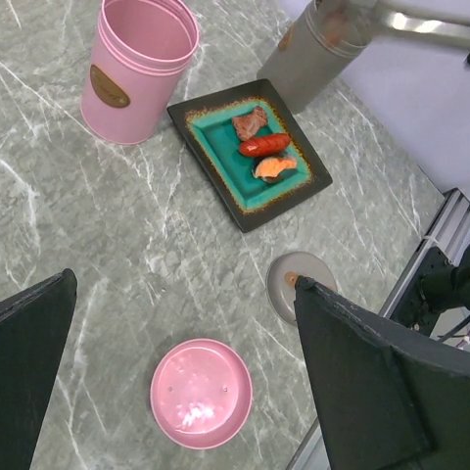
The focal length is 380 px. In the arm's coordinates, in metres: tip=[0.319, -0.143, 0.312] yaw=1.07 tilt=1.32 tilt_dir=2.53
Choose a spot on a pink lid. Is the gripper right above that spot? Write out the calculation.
Pink lid: pixel (202, 387)
Where the gripper would land: (86, 358)
Gap right in the image ≈ 0.130 m
Gap up in the image ≈ -0.025 m
Image right, in the arm's axes = (cos(yaw), sin(yaw)) = (cos(1.07), sin(1.07)) = (0.480, 0.877)
Image up, in the arm's axes = (-sin(yaw), cos(yaw)) = (-0.877, 0.480)
Move = gap right · image right + gap up · image up = 0.130 · (0.480, 0.877) + (-0.025) · (-0.877, 0.480) = (0.084, 0.102) m
New position = tip + move = (0.319, -0.143) + (0.084, 0.102) = (0.403, -0.041) m
Distance to move = √(0.084² + 0.102²) = 0.132 m
Lined up (within 0.02 m)? 0.132 ≥ 0.02, so no
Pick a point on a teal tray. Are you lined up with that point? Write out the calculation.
Teal tray: pixel (254, 201)
Where the gripper would land: (86, 358)
Gap right in the image ≈ 0.203 m
Gap up in the image ≈ 0.226 m
Image right, in the arm's axes = (cos(yaw), sin(yaw)) = (cos(1.07), sin(1.07)) = (0.480, 0.877)
Image up, in the arm's axes = (-sin(yaw), cos(yaw)) = (-0.877, 0.480)
Move = gap right · image right + gap up · image up = 0.203 · (0.480, 0.877) + 0.226 · (-0.877, 0.480) = (-0.101, 0.287) m
New position = tip + move = (0.319, -0.143) + (-0.101, 0.287) = (0.218, 0.144) m
Distance to move = √((-0.101)² + 0.287²) = 0.304 m
Lined up (within 0.02 m)? 0.304 ≥ 0.02, so no
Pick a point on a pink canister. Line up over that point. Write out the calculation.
Pink canister: pixel (147, 38)
Where the gripper would land: (86, 358)
Gap right in the image ≈ 0.011 m
Gap up in the image ≈ 0.363 m
Image right, in the arm's axes = (cos(yaw), sin(yaw)) = (cos(1.07), sin(1.07)) = (0.480, 0.877)
Image up, in the arm's axes = (-sin(yaw), cos(yaw)) = (-0.877, 0.480)
Move = gap right · image right + gap up · image up = 0.011 · (0.480, 0.877) + 0.363 · (-0.877, 0.480) = (-0.313, 0.184) m
New position = tip + move = (0.319, -0.143) + (-0.313, 0.184) = (0.006, 0.041) m
Distance to move = √((-0.313)² + 0.184²) = 0.363 m
Lined up before moving (within 0.02 m)? 0.363 ≥ 0.02, so no
